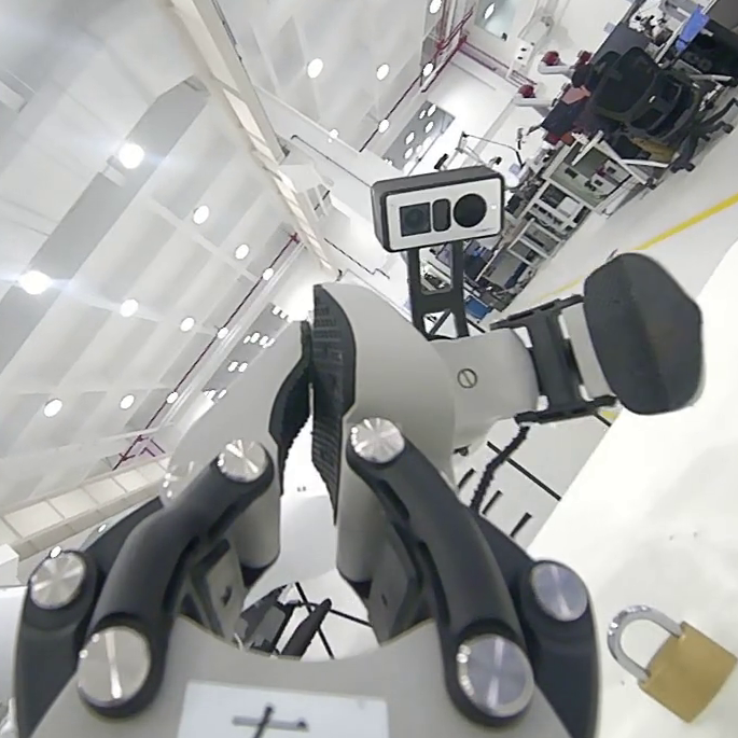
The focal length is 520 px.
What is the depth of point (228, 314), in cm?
690.0
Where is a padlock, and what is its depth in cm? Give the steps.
Location: (673, 654)
Endpoints: (641, 689), (689, 623)
Span in the image = sqrt((689 - 641)^2 + (689 - 623)^2) = 82 px
Physical span ≈ 4.5 cm
Depth = focal length * physical span / span in the image = 520 * 4.5 / 82 = 28.5 cm
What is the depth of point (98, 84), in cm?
332.7
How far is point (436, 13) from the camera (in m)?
6.225
